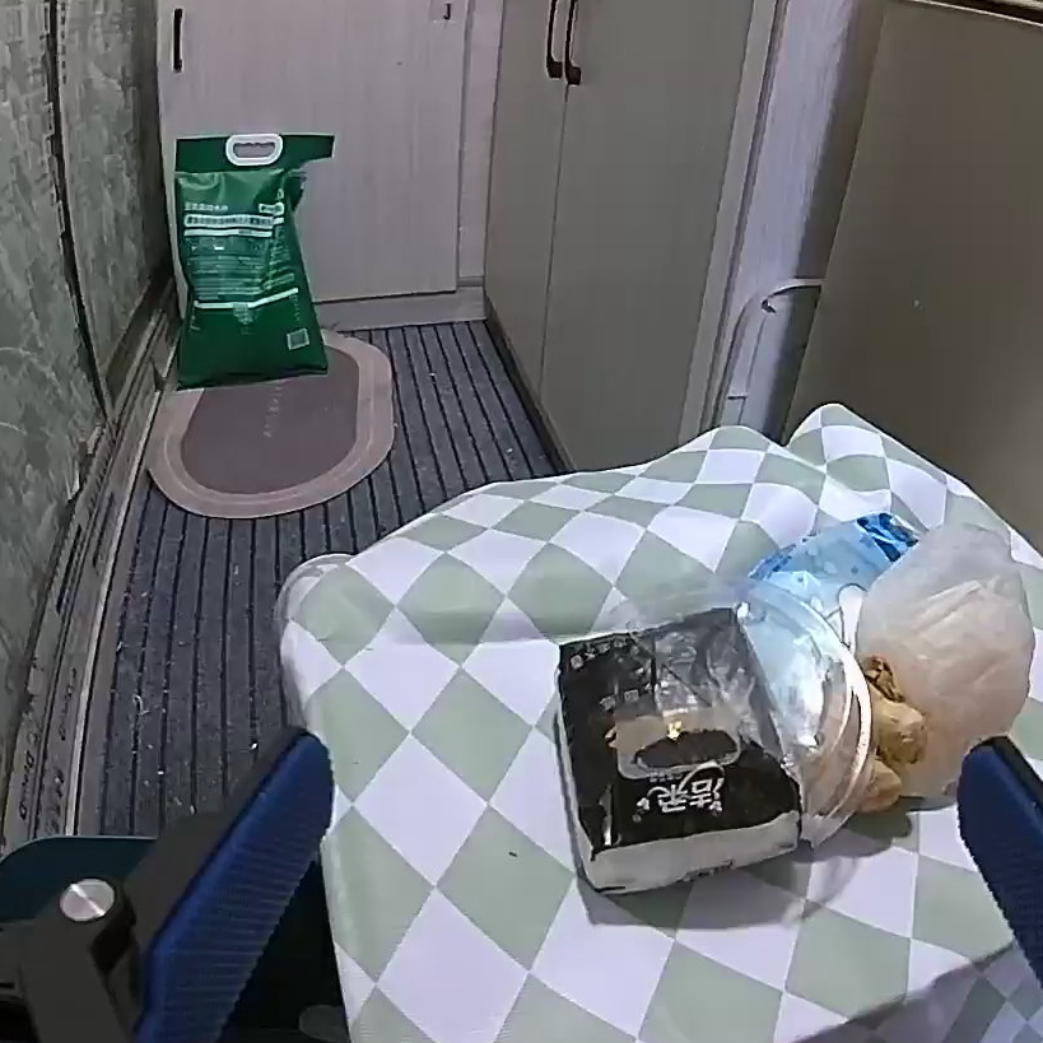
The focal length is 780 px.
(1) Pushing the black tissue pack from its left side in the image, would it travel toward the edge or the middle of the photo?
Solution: the edge
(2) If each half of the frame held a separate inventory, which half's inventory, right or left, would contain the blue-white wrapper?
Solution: right
